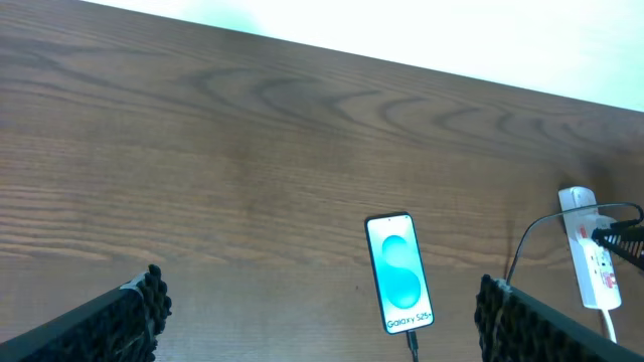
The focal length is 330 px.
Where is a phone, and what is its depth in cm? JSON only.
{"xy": [394, 250], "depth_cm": 47.1}
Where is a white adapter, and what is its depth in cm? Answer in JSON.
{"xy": [591, 256], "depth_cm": 54.6}
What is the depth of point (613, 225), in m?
0.507
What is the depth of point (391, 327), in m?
0.441
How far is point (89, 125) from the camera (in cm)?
41.4
